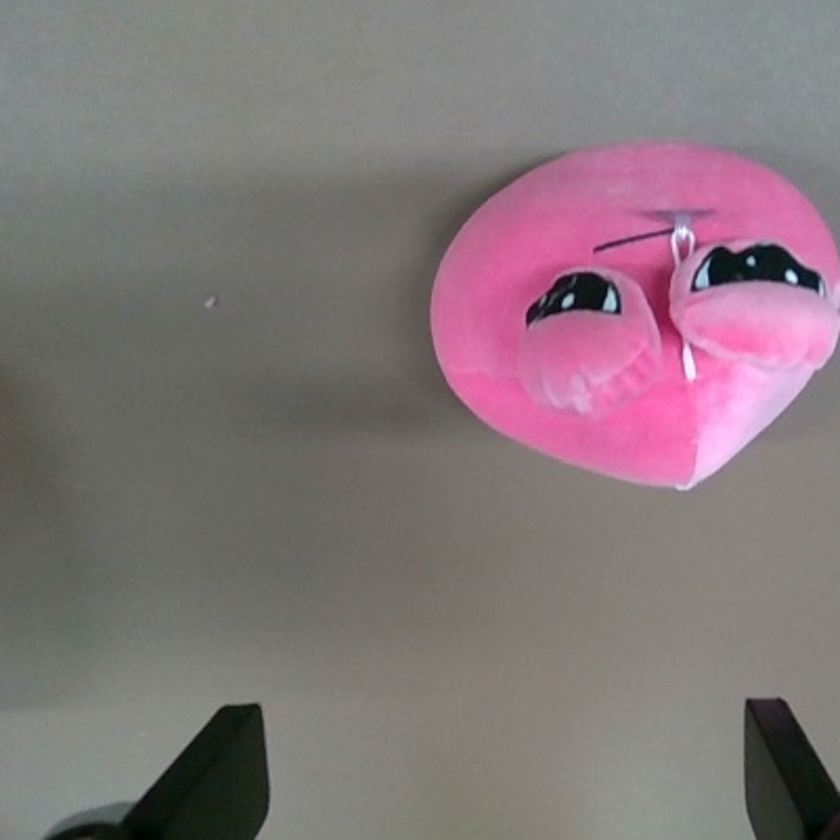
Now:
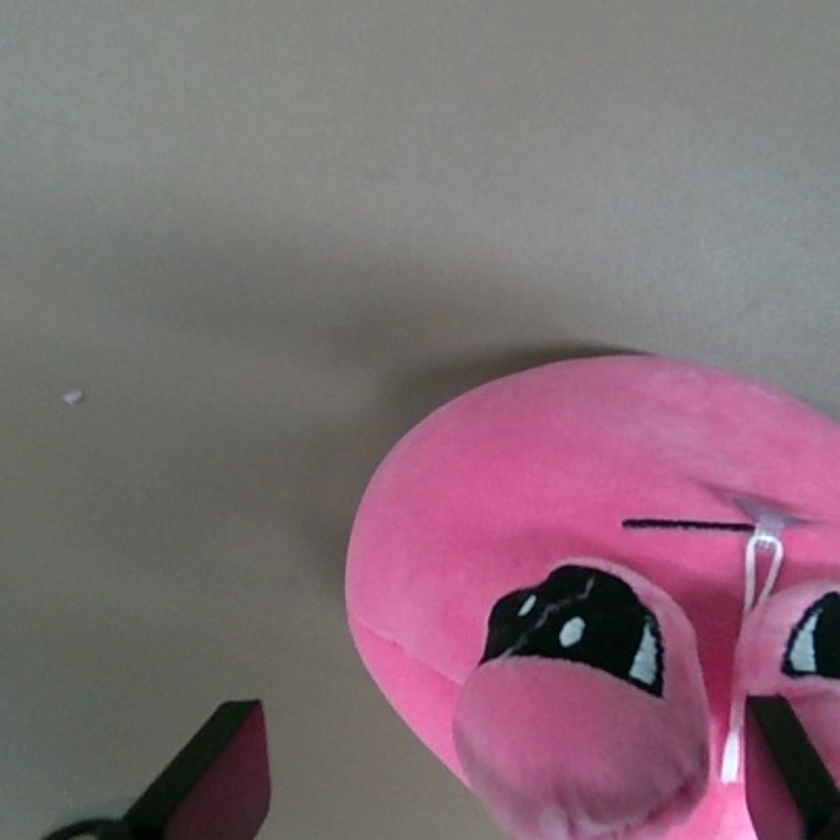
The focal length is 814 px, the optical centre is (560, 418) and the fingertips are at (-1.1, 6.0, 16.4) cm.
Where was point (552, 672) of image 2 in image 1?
[560, 319]
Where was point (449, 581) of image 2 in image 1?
[499, 318]
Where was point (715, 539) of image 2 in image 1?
[652, 242]
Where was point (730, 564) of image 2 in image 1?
[664, 254]
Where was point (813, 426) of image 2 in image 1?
[715, 159]
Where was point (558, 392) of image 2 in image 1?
[536, 186]
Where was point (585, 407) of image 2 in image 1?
[555, 189]
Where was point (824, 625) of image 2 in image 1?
[714, 263]
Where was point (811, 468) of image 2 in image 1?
[713, 185]
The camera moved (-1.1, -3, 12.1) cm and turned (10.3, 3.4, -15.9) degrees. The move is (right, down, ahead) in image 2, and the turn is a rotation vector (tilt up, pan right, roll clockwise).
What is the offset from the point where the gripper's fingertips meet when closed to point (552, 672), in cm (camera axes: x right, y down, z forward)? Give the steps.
Match in image 1: (560, 319)
Lens distortion: small
Corrected for the turn = (560, 319) rotated by (-10.3, -3.4, 15.9) degrees = (519, 461)
Shift in y = 461 − 672 = -211 px
Pixels from centre = 461 − 418 = 43 px
Depth = (focal length × move down − pixels from centre × move ahead) / shift = (814 × (-3) − 43 × 12.1) / (-211) = (-2442 − 520.3) / (-211) = -2962.3 / (-211) = 14.0 cm
Right of the camera = (x − centre x) × depth / focal length = (552 − 560) × 14.0 / 814 = -0.1 cm
Down from the camera = (y − centre y) × depth / focal length = (672 − 418) × 14.0 / 814 = 4.4 cm
From the fingertips = (right, down, depth) − fingertips = (-0.1, 4.4, 14.0) − (-1.1, 6.0, 16.4) = (1.0, -1.6, -2.4) cm
Between the fingers? no
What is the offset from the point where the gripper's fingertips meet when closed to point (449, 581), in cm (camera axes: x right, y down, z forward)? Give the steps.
Match in image 1: (499, 318)
Lens distortion: small
Corrected for the turn = (499, 318) rotated by (-10.3, -3.4, 15.9) degrees = (461, 443)
Shift in y = 443 − 581 = -138 px
Pixels from centre = 443 − 418 = 25 px
Depth = (focal length × move down − pixels from centre × move ahead) / shift = (814 × (-3) − 25 × 12.1) / (-138) = (-2442 − 302.5) / (-138) = -2744.5 / (-138) = 19.9 cm
Right of the camera = (x − centre x) × depth / focal length = (449 − 560) × 19.9 / 814 = -2.7 cm
Down from the camera = (y − centre y) × depth / focal length = (581 − 418) × 19.9 / 814 = 4.0 cm
From the fingertips = (right, down, depth) − fingertips = (-2.7, 4.0, 19.9) − (-1.1, 6.0, 16.4) = (-1.6, -2.0, 3.5) cm
Between the fingers? no
